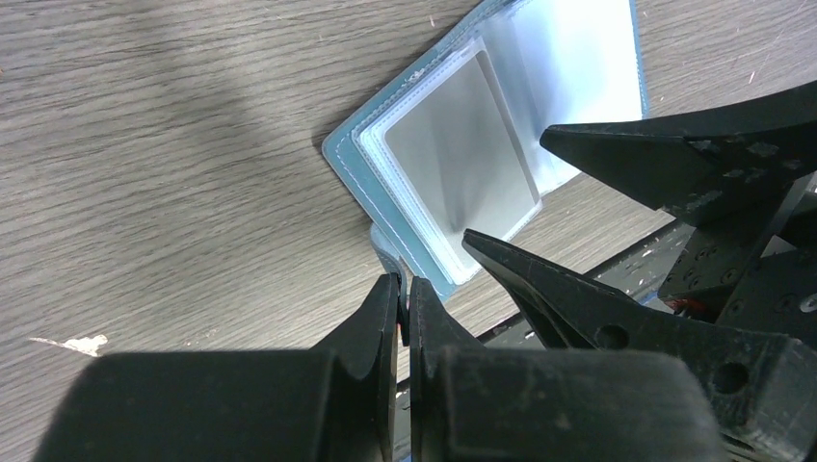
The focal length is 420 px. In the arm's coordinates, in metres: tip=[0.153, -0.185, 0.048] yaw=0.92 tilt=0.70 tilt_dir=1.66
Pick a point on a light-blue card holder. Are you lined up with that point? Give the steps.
Light-blue card holder: pixel (443, 166)
Spot straight below the gripper: (354, 243)
Gap right in the image ≈ 0.038 m
Gap up in the image ≈ 0.031 m
Image right, in the arm's axes = (cos(yaw), sin(yaw)) = (cos(0.92), sin(0.92)) = (0.606, 0.796)
Image up, in the arm's axes = (-sin(yaw), cos(yaw)) = (-0.796, 0.606)
Move = gap right × image right + gap up × image up = 0.038 × (0.606, 0.796) + 0.031 × (-0.796, 0.606) = (-0.002, 0.049) m
Goal = tip + move = (0.153, -0.185) + (-0.002, 0.049) = (0.151, -0.136) m
Length of the move = √((-0.002)² + 0.049²) = 0.049 m
Lined up (within 0.02 m)? 0.049 ≥ 0.02, so no
